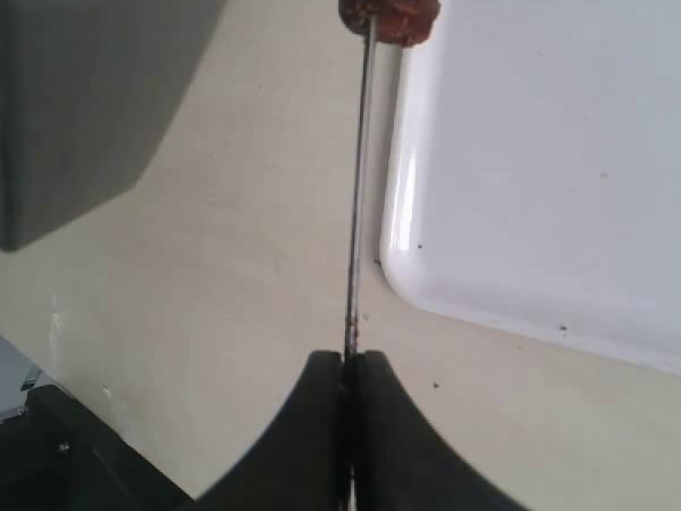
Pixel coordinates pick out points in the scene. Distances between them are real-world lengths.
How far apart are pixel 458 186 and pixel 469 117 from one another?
0.034m

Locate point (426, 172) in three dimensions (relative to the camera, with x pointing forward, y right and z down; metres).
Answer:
(0.293, 0.045, -0.044)

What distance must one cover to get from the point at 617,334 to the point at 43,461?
1.476ft

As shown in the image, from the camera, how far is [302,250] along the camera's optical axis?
13.76 inches

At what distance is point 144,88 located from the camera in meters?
0.439

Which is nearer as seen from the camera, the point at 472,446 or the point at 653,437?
the point at 653,437

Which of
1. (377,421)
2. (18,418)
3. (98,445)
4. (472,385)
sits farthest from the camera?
(18,418)

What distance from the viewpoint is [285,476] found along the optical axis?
7.3cm

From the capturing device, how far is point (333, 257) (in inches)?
13.19

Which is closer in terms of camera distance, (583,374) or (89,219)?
(583,374)

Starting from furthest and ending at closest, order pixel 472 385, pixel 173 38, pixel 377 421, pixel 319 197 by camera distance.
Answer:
pixel 173 38, pixel 319 197, pixel 472 385, pixel 377 421

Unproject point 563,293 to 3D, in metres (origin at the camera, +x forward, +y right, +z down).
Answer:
(0.254, 0.100, 0.017)

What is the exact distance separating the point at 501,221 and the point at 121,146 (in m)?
0.329

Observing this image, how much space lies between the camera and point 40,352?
558mm

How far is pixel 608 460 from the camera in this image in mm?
249

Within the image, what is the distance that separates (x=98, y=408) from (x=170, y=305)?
0.461 feet

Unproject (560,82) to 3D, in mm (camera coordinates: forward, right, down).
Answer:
(250, 99, -77)

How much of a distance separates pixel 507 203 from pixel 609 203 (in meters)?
0.045

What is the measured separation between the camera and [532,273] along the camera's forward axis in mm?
262

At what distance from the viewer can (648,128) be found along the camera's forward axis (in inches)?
9.07

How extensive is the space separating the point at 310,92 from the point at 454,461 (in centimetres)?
29.4

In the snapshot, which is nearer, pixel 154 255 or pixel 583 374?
pixel 583 374

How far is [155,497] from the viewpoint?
0.472 meters
